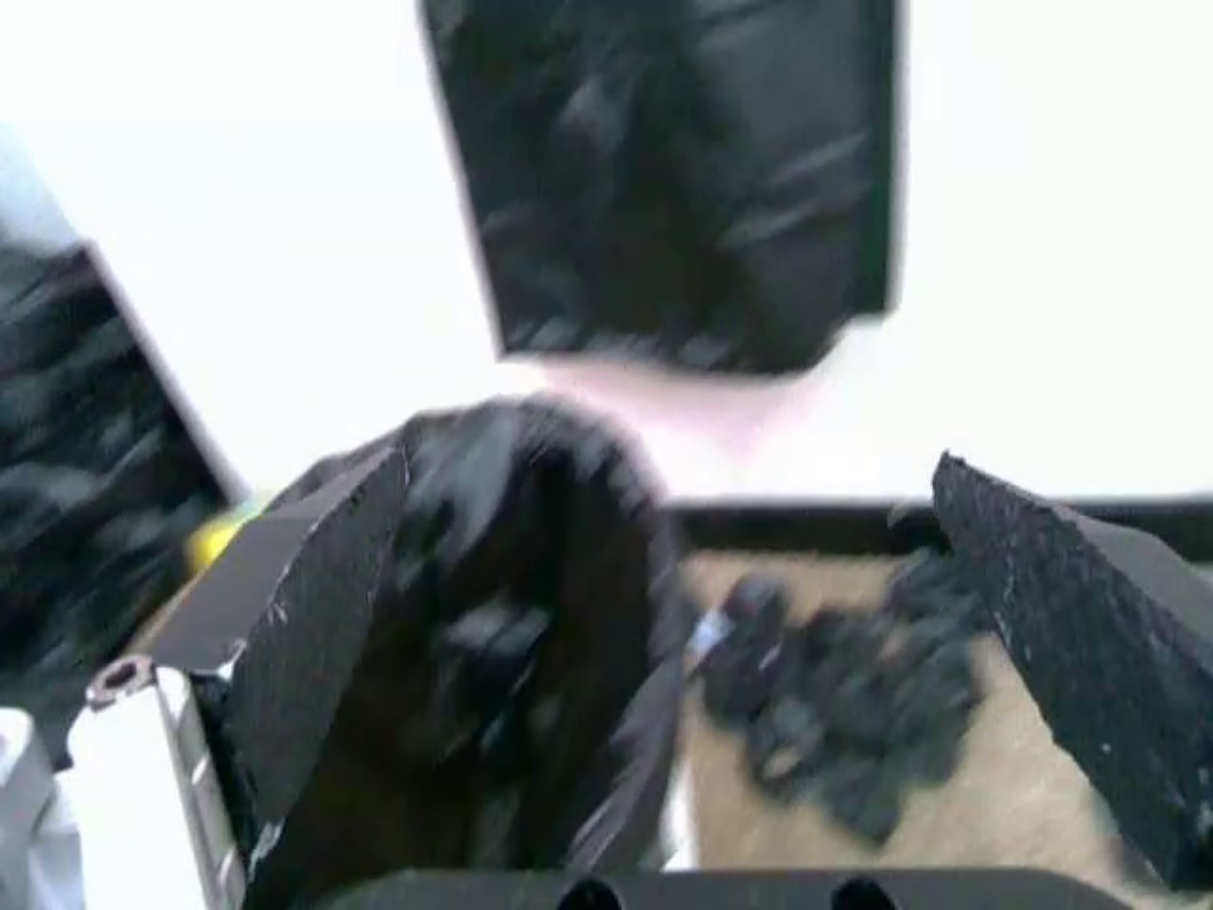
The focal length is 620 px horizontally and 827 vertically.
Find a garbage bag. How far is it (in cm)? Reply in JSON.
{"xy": [679, 160], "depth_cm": 39.1}
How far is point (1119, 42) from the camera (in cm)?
34.4
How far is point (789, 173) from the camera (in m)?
0.373
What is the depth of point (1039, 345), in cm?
43.5
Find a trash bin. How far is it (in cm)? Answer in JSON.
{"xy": [474, 653], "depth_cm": 37.2}
